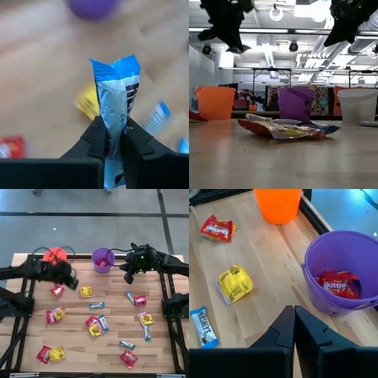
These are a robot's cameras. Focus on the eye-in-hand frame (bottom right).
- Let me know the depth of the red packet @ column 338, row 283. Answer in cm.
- roughly 36.1cm
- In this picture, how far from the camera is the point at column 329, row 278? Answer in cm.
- roughly 37.3cm
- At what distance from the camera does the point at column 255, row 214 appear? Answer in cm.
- roughly 52.0cm
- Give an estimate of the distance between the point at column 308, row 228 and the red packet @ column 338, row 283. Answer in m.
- roughly 0.206m
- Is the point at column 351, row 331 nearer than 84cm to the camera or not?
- yep
